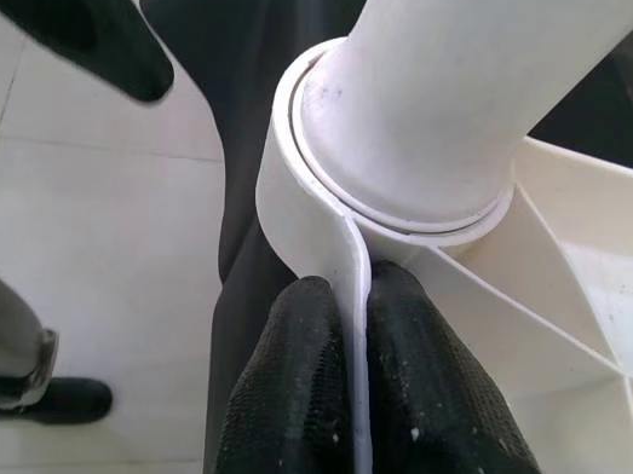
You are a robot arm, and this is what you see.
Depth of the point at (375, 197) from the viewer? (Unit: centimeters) 9.4 centimeters
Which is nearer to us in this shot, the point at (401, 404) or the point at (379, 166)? the point at (401, 404)
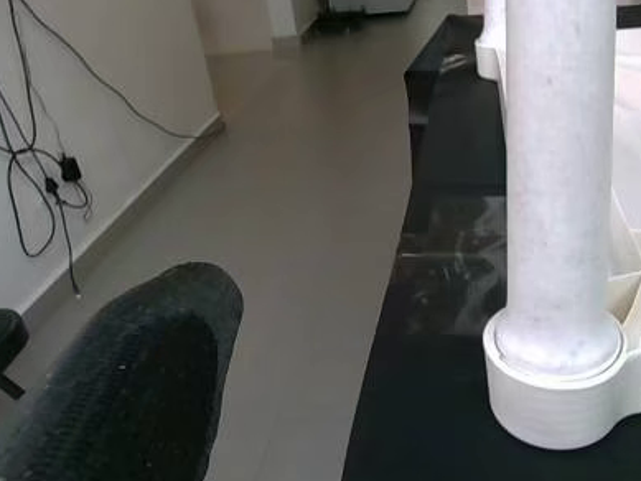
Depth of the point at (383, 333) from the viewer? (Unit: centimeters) 33.6 centimeters
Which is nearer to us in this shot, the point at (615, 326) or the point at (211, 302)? the point at (211, 302)
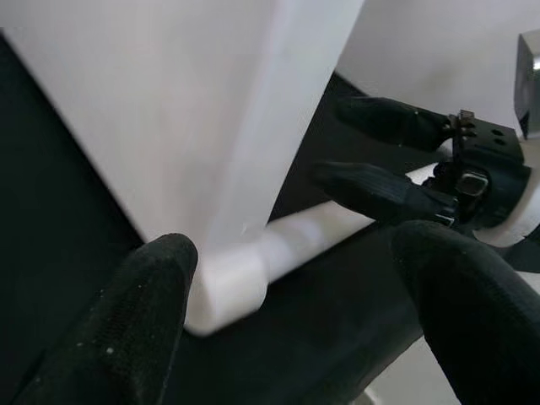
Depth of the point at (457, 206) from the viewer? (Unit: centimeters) 17.8 centimeters
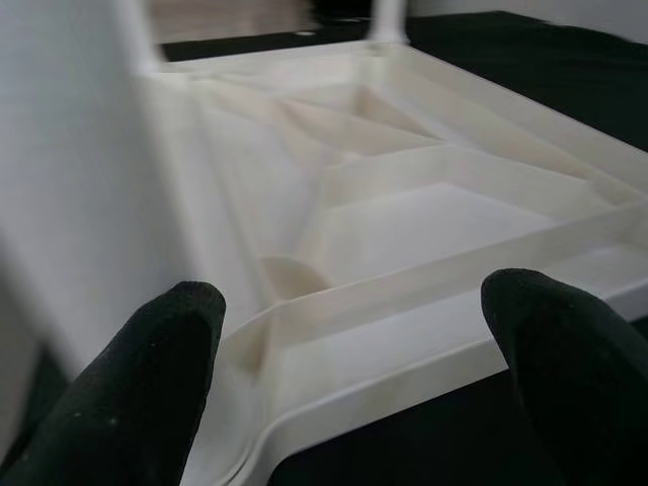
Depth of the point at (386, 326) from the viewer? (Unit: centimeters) 17.8 centimeters
